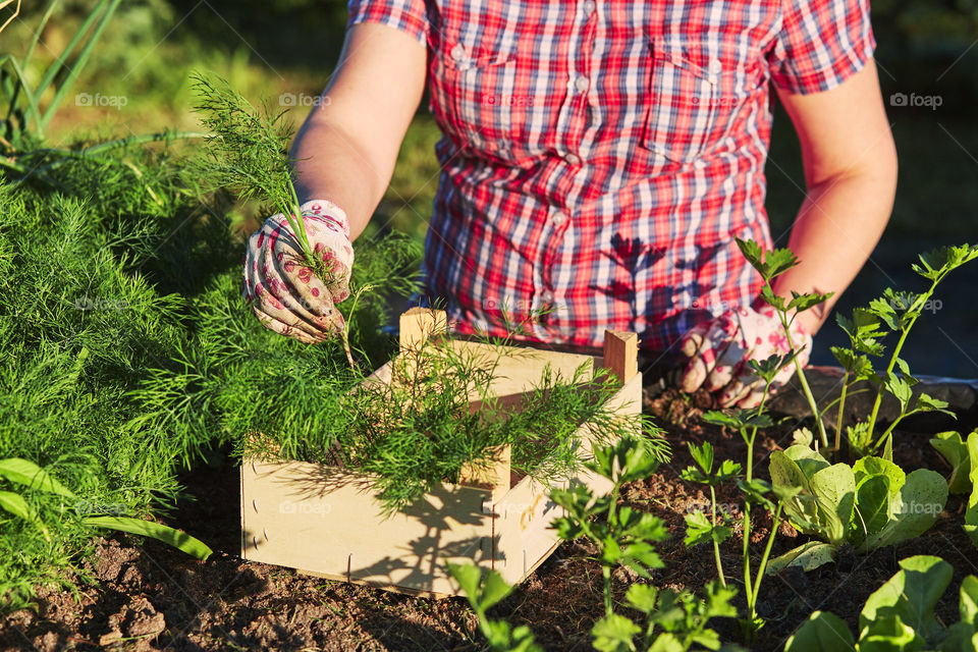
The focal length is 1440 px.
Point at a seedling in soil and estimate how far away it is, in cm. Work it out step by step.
Pixel: (752, 485)
Endpoints: (746, 638), (785, 259)
Apparent span = √((785 - 746)² + (638 - 259)²) = 381 px
True span ≈ 29.1 cm
Depth = focal length × true span / apparent span = 1440 × 29.1 / 381 = 110.0 cm
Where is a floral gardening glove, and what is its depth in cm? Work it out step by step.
Pixel: (295, 278)
Endpoints: (289, 336), (313, 201)
Apparent span = √((313 - 289)² + (336 - 201)²) = 137 px
True span ≈ 11.3 cm
Depth = focal length × true span / apparent span = 1440 × 11.3 / 137 = 118.8 cm
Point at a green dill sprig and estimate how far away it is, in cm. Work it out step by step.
Pixel: (253, 154)
Endpoints: (196, 72), (328, 278)
Apparent span = √((328 - 196)² + (278 - 72)²) = 245 px
True span ≈ 19.9 cm
Depth = focal length × true span / apparent span = 1440 × 19.9 / 245 = 117.0 cm
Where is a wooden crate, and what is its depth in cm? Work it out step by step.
Pixel: (443, 517)
Endpoints: (248, 559), (639, 403)
Apparent span = √((639 - 248)² + (559 - 403)²) = 421 px
True span ≈ 34.5 cm
Depth = focal length × true span / apparent span = 1440 × 34.5 / 421 = 118.0 cm
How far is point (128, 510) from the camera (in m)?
1.207
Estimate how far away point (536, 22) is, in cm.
159.0
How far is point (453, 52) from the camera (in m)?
1.601
